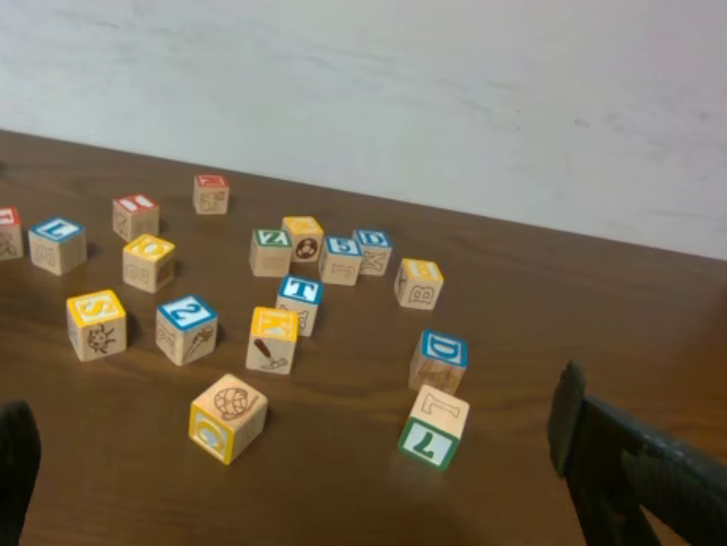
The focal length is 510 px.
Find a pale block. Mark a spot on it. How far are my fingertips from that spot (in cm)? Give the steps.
Where the fingertips would meet: pixel (290, 448), depth ≈ 9.5 cm
Pale block: pixel (186, 316), depth ≈ 32.9 cm
Ahead = object depth − fingertip depth = 32.9 − 9.5 = 23.4 cm
Right of the fingertips ≈ -6.7 cm
Down from the fingertips ≈ 0.1 cm
Straight-line distance = √(ahead² + right² + down²) = √(23.4² + (-6.7)² + 0.1²) = 24.3 cm
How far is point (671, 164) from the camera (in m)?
0.582
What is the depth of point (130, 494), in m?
0.254
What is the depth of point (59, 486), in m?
0.252
